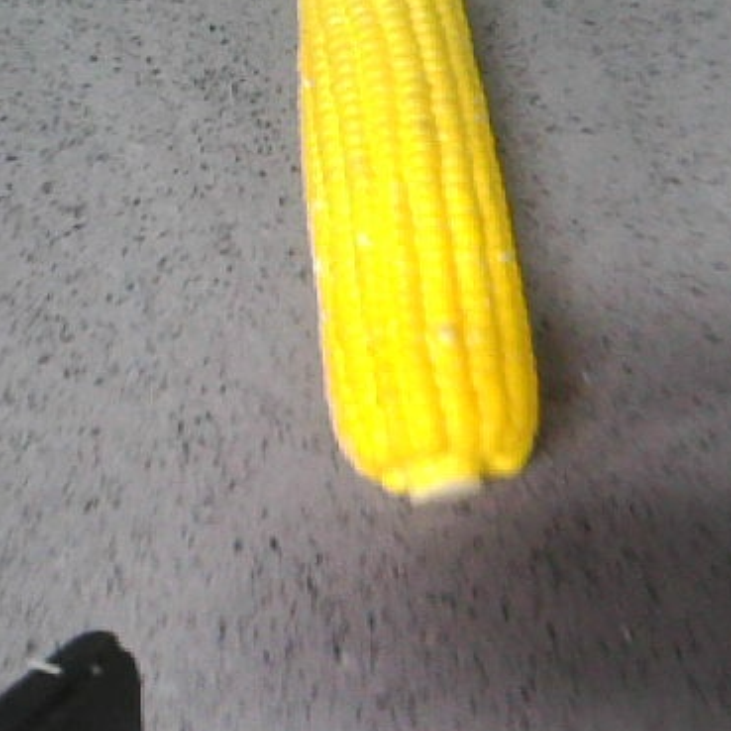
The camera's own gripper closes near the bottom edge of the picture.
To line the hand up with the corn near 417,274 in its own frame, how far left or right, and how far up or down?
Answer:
0.008 meters left and 0.027 meters up.
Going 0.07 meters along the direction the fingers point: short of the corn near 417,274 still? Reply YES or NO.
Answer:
YES.
